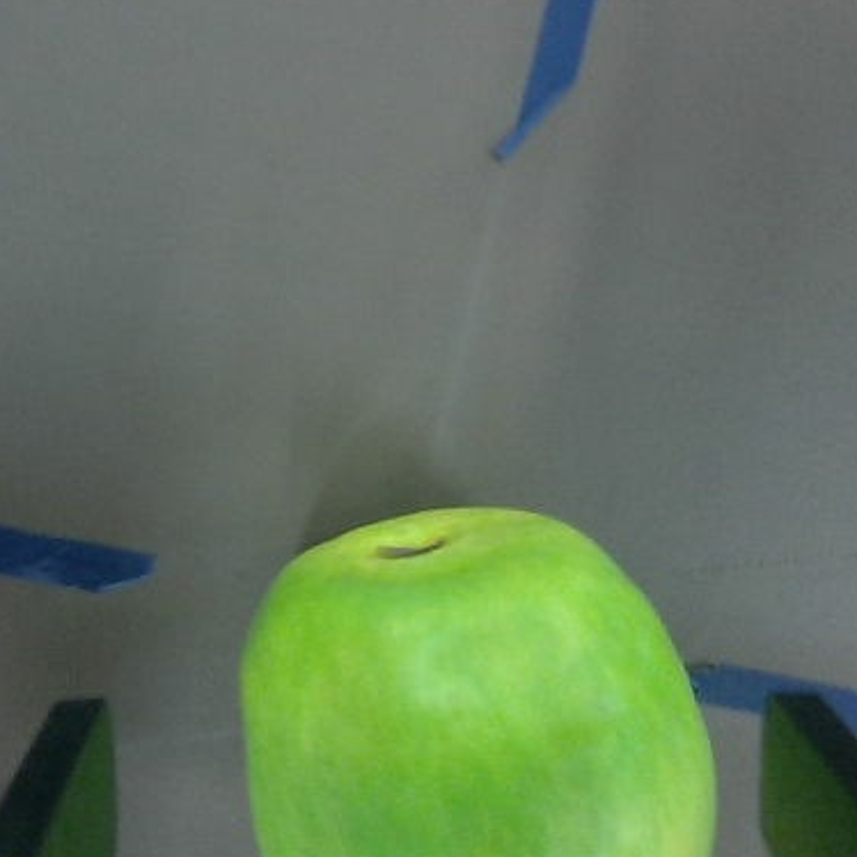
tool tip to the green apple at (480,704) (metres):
0.008
